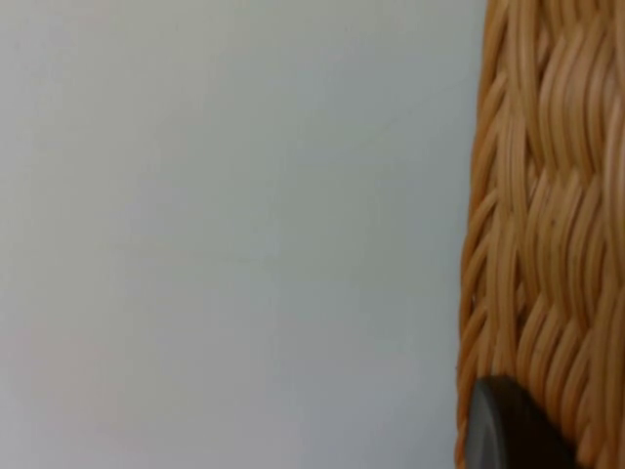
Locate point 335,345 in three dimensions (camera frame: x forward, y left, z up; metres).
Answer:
(0.244, -0.008, -0.041)

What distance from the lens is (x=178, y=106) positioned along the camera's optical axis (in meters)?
0.21

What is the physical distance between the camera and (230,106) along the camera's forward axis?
216mm

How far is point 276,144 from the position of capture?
22.4cm

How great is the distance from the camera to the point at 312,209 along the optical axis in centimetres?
23.4

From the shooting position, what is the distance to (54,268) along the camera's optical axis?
0.20 m

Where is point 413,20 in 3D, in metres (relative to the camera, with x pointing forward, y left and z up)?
(0.243, -0.039, 0.091)

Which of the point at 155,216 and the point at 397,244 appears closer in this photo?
the point at 155,216

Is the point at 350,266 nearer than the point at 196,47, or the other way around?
the point at 196,47

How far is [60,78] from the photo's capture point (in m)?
0.19

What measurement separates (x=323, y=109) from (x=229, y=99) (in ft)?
0.12

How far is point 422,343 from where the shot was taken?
262mm

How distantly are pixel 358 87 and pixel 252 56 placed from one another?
45mm

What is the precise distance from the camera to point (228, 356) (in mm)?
225

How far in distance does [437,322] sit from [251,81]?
13.0cm

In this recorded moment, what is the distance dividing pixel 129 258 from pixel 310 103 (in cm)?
8.8

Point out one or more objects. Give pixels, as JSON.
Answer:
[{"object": "basket", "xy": [547, 216]}]
